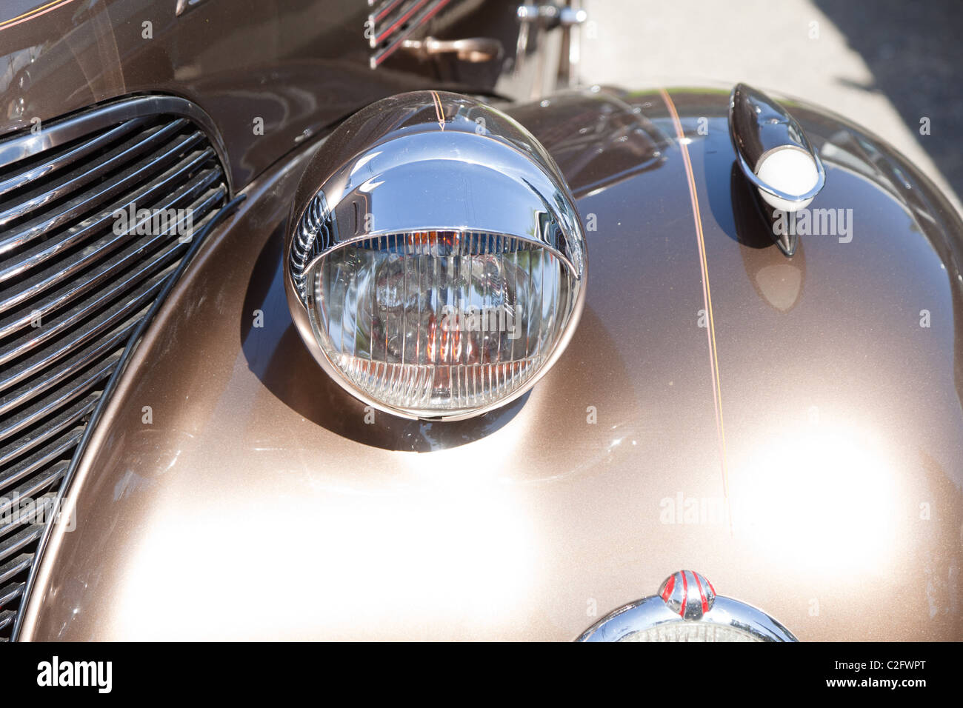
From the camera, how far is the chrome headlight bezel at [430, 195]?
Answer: I'd say 107.8cm.
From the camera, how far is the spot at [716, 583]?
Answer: I'd say 113.4cm.
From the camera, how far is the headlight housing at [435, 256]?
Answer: I'd say 107.7cm.
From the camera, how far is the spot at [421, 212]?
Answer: I'd say 106.9cm.
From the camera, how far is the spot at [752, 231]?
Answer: I'd say 127.9cm.
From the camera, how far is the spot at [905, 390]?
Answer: I'd say 120.5cm.
